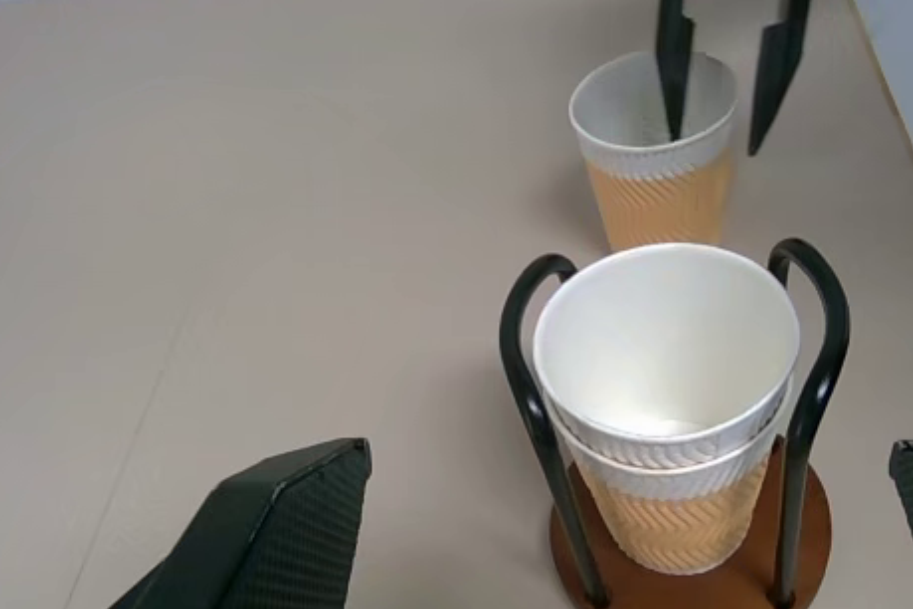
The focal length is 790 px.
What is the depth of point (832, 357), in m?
0.20
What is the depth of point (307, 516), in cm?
8.2
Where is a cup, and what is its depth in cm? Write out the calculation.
Pixel: (659, 188)
Edges: (583, 151), (729, 151)
Size in pixels = 729 − 583 = 146 px
Actual size ≈ 6.1 cm
Distance = focal length × actual size / size in pixels = 790 × 6.1 / 146 = 33.0 cm
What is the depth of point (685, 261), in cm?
24.0
